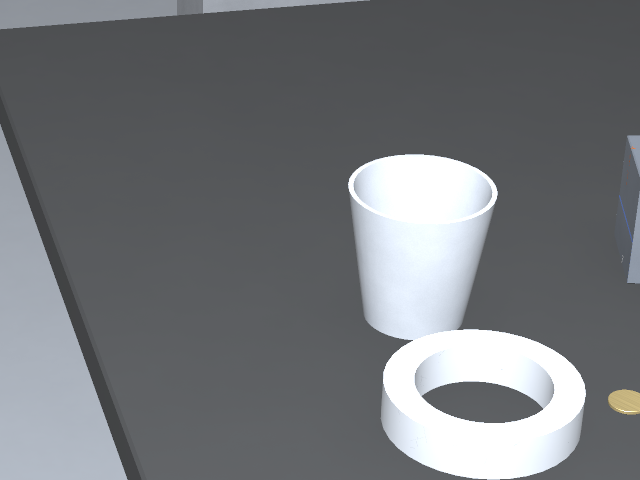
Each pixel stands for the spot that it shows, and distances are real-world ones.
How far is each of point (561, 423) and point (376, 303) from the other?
155 mm

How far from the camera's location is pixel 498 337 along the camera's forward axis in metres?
1.099

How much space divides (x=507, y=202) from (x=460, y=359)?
0.224 m

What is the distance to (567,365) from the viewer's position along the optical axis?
3.531ft

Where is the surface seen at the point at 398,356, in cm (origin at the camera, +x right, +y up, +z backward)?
(4.3, -6.4, -107.7)

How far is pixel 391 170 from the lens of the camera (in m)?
1.157

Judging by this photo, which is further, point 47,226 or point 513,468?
point 47,226

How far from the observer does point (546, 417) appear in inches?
40.60

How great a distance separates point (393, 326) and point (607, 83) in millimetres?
408

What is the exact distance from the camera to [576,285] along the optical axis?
3.940ft

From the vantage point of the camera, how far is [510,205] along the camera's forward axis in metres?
1.289

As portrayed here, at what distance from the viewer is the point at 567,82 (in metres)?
1.464

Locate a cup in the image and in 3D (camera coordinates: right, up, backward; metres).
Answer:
(418,256), at (0.055, -0.009, -1.100)

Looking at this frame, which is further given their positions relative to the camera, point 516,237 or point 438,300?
point 516,237

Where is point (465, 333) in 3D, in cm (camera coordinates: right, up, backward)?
(8.2, -5.3, -110.1)

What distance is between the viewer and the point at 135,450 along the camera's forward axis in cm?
103.2

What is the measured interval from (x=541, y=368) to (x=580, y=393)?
3.1 cm

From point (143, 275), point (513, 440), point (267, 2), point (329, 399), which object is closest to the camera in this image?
point (513, 440)
